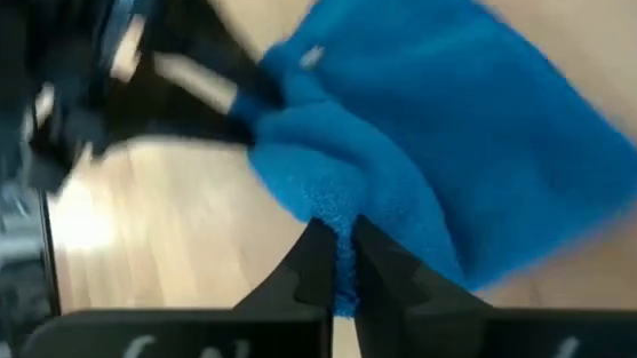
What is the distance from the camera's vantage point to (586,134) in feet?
0.382

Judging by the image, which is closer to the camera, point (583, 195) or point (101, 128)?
point (583, 195)

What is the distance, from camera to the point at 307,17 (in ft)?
0.622

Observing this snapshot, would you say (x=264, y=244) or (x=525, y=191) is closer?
(x=525, y=191)

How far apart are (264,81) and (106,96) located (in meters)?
0.076

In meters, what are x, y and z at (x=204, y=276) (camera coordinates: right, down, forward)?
(-0.076, 0.065, 0.245)

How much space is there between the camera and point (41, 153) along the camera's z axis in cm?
18.2

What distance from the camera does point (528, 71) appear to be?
12.6 cm

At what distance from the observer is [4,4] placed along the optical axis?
11.0 centimetres

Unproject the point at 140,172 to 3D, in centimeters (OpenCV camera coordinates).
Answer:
(-15.1, -0.6, 30.7)

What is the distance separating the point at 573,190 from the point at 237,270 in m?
0.175

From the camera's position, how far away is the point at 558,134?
0.121m

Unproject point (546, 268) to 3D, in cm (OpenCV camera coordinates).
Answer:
(7.7, 3.0, 12.6)

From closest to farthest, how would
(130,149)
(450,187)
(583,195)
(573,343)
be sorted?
(573,343)
(583,195)
(450,187)
(130,149)

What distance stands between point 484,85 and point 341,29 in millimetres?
74

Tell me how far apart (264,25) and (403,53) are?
3.84 inches

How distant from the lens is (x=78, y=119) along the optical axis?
0.171 m

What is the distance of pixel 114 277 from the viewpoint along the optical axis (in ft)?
1.088

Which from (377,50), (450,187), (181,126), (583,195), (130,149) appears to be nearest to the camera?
(583,195)

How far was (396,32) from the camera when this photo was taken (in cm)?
15.9

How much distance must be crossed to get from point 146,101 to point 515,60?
165mm

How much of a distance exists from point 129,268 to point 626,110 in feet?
1.111

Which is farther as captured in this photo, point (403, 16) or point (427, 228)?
point (403, 16)
